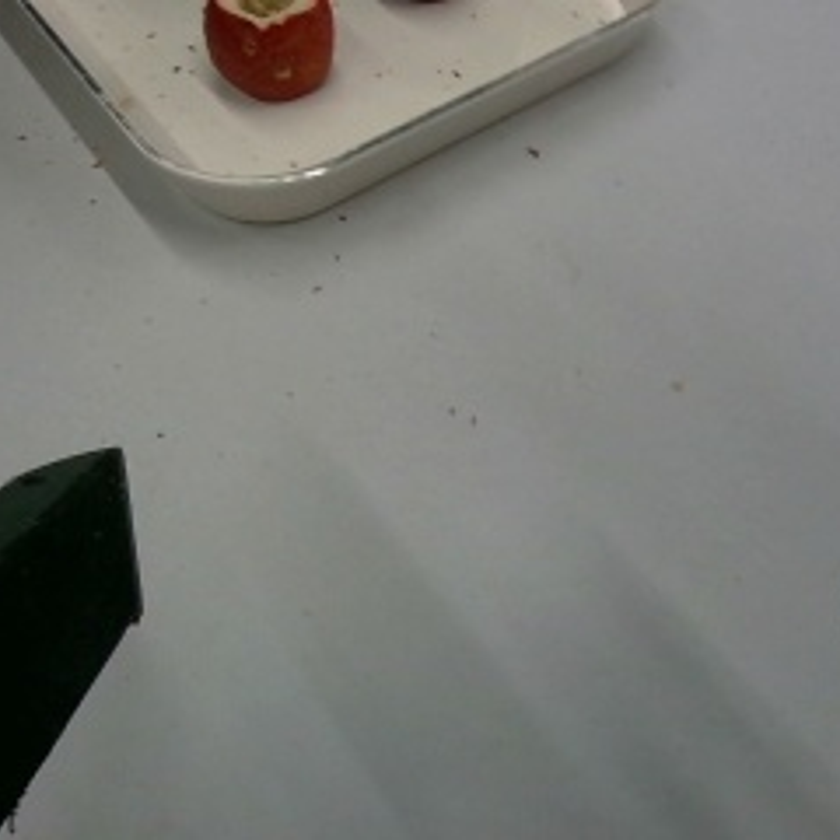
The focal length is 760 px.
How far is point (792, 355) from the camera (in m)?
0.16
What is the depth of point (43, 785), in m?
0.12
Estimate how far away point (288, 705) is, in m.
0.12
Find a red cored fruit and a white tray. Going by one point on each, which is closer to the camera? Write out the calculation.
Red cored fruit: pixel (271, 36), depth ≈ 17.2 cm
White tray: pixel (446, 61), depth ≈ 19.7 cm
Compare the depths: 17.2 < 19.7
Closer to the camera: red cored fruit
